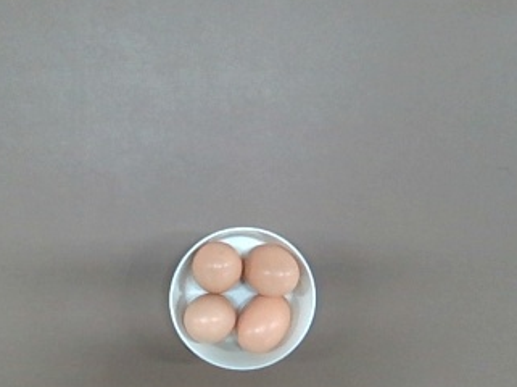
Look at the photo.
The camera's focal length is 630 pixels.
Input: Quick check: width of the white bowl located at (227, 355)?
Output: roughly 12.1 cm
Input: How wide is the topmost egg located at (271, 266), so I know how far to open the claw?
Output: roughly 4.3 cm
Input: Tell me if the brown egg located at (263, 323) is wider than 3 cm. Yes or no?
Output: yes
Input: From where this photo was taken, how far away is the brown egg located at (263, 323)?
Output: roughly 50.9 cm
Input: Distance from the white bowl located at (227, 355) to the topmost egg located at (271, 266)?
Output: roughly 8.5 cm
